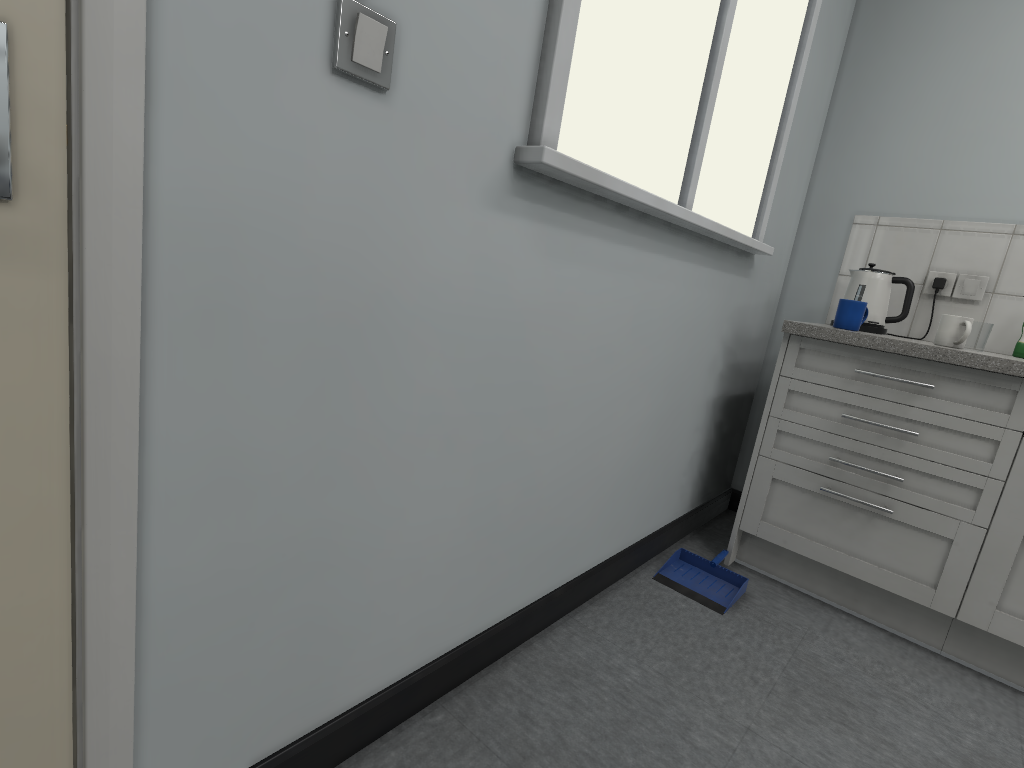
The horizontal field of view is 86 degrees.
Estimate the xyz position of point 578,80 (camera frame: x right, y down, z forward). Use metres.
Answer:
(0.126, -0.576, 1.051)

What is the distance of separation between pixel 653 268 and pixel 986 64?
1.57 metres

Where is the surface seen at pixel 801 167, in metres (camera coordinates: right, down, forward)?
(1.140, -0.853, 2.182)

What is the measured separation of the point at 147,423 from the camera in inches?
25.55

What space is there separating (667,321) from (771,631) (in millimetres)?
986

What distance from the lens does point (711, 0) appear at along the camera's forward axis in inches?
52.70

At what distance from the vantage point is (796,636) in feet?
5.46

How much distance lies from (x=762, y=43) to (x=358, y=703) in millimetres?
1974

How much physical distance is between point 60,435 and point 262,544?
30.3 cm

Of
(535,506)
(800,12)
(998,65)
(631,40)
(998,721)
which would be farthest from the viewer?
(998,65)

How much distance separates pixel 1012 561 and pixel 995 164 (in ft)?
4.44

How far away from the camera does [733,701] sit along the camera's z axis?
135.3 cm

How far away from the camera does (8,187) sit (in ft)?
1.67

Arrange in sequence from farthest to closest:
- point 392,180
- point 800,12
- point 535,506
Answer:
1. point 800,12
2. point 535,506
3. point 392,180

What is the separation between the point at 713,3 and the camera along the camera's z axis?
1.35 metres

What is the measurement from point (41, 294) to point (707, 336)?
176.1cm

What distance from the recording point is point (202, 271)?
2.138 ft

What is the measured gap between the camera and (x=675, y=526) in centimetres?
210.4

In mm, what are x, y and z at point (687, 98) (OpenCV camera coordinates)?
(434, -707, 1372)

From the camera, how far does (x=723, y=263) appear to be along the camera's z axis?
1.83 m

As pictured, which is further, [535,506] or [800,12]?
[800,12]

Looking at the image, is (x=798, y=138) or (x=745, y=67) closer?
(x=745, y=67)

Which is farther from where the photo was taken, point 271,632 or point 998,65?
point 998,65
